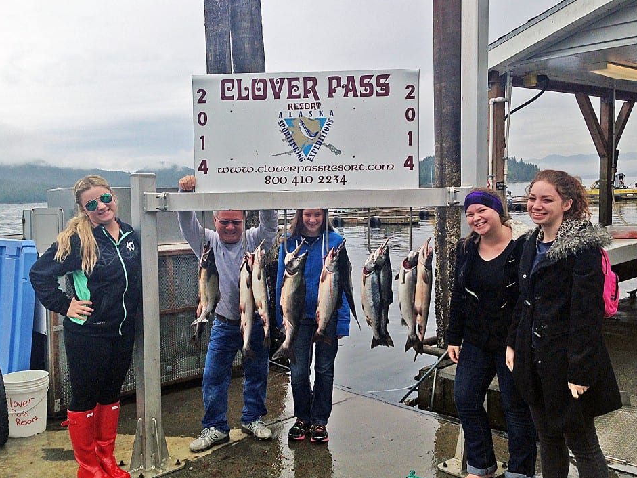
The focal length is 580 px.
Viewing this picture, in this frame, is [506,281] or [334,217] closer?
[506,281]

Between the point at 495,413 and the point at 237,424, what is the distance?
195 centimetres

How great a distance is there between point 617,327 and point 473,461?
4.99 m

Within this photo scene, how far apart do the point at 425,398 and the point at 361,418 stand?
72cm

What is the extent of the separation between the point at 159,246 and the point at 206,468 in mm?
2234

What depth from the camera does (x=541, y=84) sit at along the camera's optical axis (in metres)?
7.97

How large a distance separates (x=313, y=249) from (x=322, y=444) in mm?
1363

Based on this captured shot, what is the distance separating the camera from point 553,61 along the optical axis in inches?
280

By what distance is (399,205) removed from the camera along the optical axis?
3497mm

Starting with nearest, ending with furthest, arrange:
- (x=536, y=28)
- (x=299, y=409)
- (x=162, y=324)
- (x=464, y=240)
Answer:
(x=464, y=240)
(x=299, y=409)
(x=162, y=324)
(x=536, y=28)

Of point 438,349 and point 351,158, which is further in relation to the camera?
point 438,349

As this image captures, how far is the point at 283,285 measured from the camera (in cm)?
353

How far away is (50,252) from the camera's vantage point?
3.40 meters

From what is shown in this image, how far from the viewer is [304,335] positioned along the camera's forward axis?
12.9ft

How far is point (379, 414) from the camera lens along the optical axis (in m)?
4.59

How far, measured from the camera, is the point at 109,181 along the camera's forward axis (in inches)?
150

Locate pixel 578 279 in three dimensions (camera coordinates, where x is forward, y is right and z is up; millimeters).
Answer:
(2620, 1163, -180)

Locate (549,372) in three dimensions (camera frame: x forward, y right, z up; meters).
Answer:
(2.72, 1.07, -0.62)

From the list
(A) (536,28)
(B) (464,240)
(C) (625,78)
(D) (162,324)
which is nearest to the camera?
(B) (464,240)

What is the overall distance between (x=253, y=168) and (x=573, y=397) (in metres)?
2.19

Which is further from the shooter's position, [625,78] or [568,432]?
[625,78]

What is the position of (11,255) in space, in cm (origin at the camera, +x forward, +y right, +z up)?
(460, -244, -13)

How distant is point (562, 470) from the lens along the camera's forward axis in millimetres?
2917
